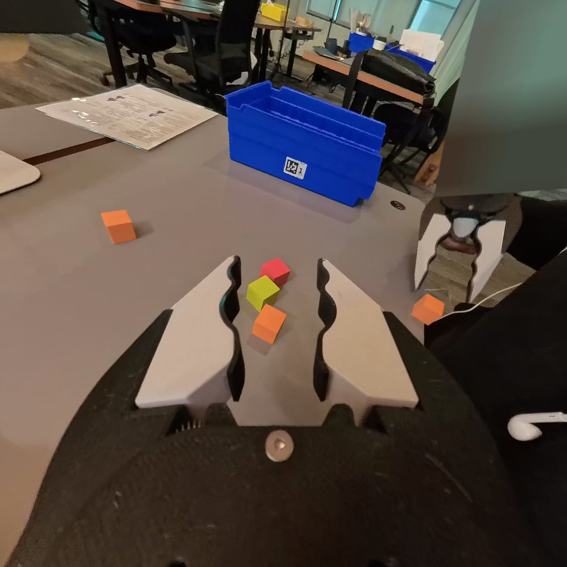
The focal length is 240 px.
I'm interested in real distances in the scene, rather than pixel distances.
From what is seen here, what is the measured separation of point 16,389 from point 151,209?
0.24 m

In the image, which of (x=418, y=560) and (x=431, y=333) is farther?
(x=431, y=333)

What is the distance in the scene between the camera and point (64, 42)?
9.094 feet

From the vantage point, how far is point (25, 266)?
9.46 inches

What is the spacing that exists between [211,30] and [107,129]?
2.38 meters

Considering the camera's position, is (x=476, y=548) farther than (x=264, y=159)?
No

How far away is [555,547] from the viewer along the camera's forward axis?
0.422ft

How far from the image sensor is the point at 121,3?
1.55m

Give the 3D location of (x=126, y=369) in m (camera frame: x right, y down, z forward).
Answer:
(-0.046, 0.025, 0.070)

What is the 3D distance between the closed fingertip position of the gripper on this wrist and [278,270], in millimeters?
130

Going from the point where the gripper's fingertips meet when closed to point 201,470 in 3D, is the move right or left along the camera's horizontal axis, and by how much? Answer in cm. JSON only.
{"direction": "left", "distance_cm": 1.6}

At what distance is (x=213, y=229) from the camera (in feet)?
1.11

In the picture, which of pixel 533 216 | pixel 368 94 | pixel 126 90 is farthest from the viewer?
pixel 368 94

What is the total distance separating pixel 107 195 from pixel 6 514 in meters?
0.33

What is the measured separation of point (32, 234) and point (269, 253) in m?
0.27

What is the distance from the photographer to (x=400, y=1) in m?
4.57

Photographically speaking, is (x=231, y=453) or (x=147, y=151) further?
(x=147, y=151)

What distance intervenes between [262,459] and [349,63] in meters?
1.90

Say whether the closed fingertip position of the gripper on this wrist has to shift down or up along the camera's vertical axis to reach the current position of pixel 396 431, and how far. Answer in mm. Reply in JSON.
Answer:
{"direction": "down", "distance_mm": 50}

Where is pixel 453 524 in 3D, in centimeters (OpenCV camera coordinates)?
(2.9, 4.1, 4.0)

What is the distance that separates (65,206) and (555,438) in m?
0.51

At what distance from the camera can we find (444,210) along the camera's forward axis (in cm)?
31.2

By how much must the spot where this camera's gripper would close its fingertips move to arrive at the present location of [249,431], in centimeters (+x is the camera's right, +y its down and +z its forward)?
(-0.7, 4.7, -10.0)

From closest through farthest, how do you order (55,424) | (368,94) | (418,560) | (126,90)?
1. (418,560)
2. (55,424)
3. (126,90)
4. (368,94)

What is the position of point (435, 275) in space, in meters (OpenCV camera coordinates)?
(1.039, -0.056, 1.627)

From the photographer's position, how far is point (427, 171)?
2.44 metres

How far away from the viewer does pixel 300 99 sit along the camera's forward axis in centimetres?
53.2
